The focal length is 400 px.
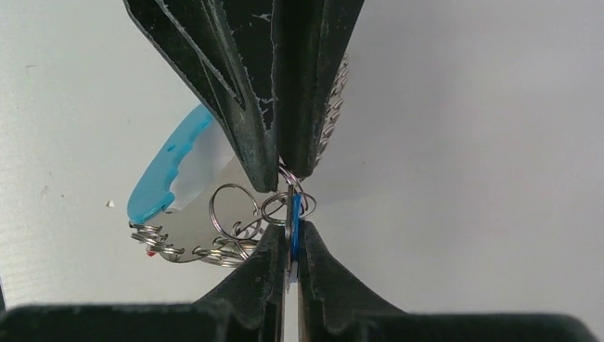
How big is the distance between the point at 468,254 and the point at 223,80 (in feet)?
1.092

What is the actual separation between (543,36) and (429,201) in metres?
0.205

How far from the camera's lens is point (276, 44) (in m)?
0.115

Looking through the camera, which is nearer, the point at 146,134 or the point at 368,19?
the point at 146,134

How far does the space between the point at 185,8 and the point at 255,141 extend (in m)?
0.043

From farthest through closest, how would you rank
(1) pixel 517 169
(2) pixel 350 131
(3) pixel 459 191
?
(1) pixel 517 169 → (3) pixel 459 191 → (2) pixel 350 131

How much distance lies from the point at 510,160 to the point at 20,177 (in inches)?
15.91

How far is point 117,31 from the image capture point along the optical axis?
257mm

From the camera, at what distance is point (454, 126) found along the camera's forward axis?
360 mm

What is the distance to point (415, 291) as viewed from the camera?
35.5 cm

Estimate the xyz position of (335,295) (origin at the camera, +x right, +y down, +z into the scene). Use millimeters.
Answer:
(7, 25, 79)

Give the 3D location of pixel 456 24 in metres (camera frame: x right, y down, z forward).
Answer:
(0.135, -0.129, 0.354)

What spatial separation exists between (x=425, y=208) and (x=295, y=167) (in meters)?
0.243

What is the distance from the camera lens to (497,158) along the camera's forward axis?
0.382 metres

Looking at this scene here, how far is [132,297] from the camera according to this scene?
27.0 centimetres

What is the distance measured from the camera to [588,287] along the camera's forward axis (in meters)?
0.443

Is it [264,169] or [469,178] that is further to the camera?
[469,178]

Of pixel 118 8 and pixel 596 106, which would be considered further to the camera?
pixel 596 106

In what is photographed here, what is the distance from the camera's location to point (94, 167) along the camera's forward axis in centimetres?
25.6

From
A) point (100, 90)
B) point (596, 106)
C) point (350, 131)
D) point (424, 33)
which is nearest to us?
point (100, 90)

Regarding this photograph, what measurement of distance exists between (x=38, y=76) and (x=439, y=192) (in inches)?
12.49

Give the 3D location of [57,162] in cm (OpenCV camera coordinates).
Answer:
(-15.4, -0.5, 24.9)

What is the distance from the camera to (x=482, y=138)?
0.374 meters
